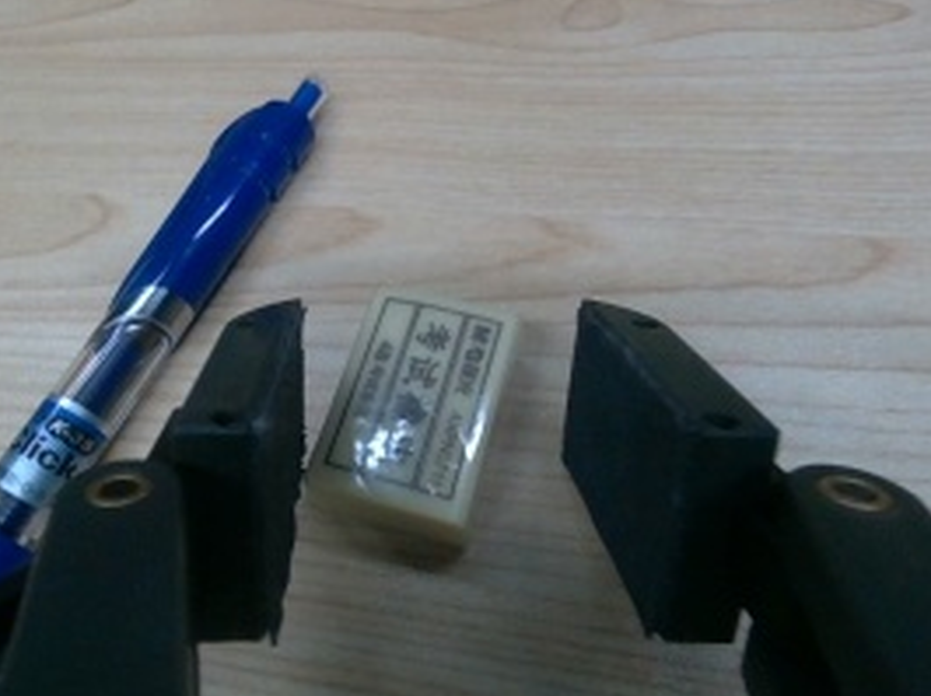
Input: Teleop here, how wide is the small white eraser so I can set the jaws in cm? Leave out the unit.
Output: 2.1
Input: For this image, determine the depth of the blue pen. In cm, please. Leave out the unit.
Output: 13.5
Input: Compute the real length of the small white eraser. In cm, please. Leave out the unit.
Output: 3.3
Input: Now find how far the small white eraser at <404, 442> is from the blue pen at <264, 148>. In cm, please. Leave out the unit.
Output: 6.3
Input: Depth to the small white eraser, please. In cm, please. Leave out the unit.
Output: 10.0
